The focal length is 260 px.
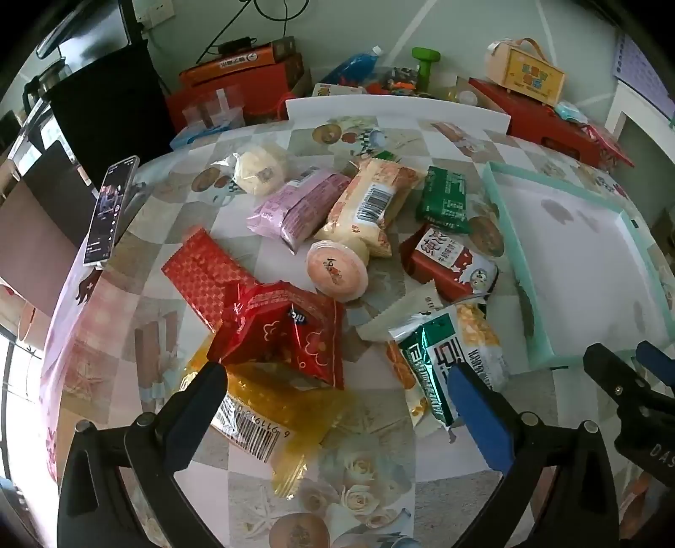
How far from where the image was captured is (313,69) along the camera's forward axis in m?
0.501

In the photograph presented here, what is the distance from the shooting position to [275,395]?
0.118 metres

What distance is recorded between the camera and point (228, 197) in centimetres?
26.6

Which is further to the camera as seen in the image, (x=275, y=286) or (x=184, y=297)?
(x=184, y=297)

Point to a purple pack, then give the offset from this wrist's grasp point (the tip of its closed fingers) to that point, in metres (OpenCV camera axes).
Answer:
[299, 207], offset (-0.030, -0.102, 0.071)

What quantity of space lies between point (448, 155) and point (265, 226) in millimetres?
252

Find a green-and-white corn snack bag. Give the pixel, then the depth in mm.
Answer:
[446, 362], 122 mm

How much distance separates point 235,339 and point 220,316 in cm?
6.2

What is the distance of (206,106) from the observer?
0.346m

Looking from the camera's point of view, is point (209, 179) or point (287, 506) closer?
point (287, 506)

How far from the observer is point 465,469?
0.124 meters

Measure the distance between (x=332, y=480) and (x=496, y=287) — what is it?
192 mm

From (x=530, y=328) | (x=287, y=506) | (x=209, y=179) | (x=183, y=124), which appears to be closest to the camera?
(x=287, y=506)

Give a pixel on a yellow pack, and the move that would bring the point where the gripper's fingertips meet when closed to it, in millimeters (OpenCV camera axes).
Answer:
[262, 404], offset (-35, 20, -19)

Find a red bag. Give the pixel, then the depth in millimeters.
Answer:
(282, 332), 137 millimeters

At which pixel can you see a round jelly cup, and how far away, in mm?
(337, 269), 176 mm

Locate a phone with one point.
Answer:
(110, 210)

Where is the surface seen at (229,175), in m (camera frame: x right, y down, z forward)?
(-0.136, -0.145, 0.288)

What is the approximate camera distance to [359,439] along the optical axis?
14.4 cm

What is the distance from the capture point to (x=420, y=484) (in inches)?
4.84

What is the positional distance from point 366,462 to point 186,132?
0.610 meters

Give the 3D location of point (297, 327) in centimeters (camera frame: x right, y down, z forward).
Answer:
(-2.0, 1.9, 13.4)

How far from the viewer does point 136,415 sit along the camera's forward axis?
14.9 cm
